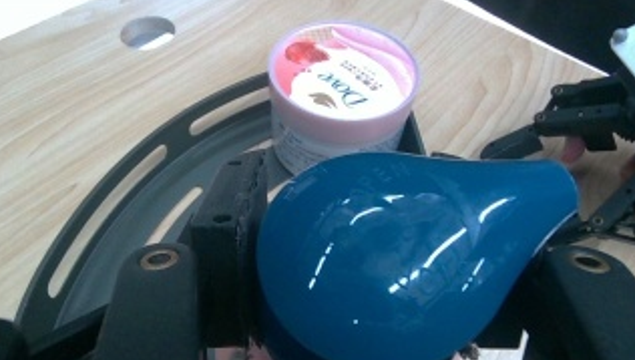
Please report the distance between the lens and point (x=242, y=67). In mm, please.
377mm

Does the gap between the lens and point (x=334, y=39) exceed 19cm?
yes

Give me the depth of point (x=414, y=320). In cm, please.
7.0cm

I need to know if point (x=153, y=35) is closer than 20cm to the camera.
no

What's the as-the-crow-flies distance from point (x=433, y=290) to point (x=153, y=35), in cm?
41.0cm

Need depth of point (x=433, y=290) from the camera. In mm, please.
71mm

